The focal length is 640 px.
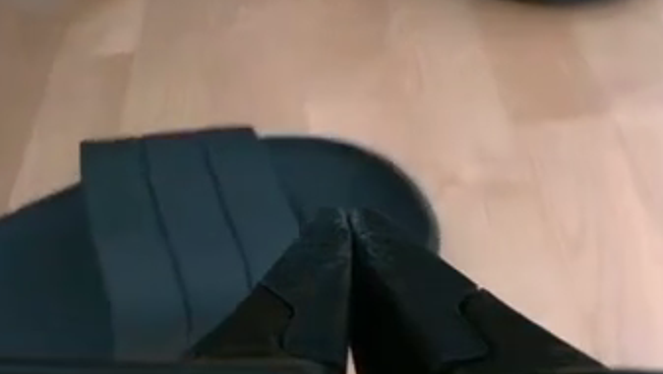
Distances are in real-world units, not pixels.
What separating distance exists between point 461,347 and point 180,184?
163 mm

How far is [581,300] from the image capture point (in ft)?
0.815

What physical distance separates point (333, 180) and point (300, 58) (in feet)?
0.335

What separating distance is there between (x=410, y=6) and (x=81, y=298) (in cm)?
23.3

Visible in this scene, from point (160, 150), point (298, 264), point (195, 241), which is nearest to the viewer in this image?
point (298, 264)

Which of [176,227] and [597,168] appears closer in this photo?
[176,227]

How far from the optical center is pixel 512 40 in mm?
334

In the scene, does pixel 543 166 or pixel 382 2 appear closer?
pixel 543 166

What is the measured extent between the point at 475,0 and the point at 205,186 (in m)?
0.213

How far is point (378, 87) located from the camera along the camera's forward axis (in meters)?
0.317

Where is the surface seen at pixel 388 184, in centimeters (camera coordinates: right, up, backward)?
(2.2, 0.2, -25.3)

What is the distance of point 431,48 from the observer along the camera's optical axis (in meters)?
0.332

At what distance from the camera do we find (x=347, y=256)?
3.34 inches

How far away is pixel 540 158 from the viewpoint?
28.8cm

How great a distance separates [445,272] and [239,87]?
0.255 m

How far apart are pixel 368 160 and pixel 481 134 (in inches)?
2.57

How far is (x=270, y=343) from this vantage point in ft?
0.204

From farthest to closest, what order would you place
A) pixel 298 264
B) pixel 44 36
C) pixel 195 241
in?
pixel 44 36 > pixel 195 241 > pixel 298 264

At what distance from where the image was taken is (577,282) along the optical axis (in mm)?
252

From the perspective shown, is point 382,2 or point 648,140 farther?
point 382,2

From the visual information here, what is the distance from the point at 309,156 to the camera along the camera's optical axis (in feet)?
0.861

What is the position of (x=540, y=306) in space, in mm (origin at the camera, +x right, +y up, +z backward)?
(76, -43, -247)

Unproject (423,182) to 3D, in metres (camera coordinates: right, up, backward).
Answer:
(0.039, 0.003, -0.282)
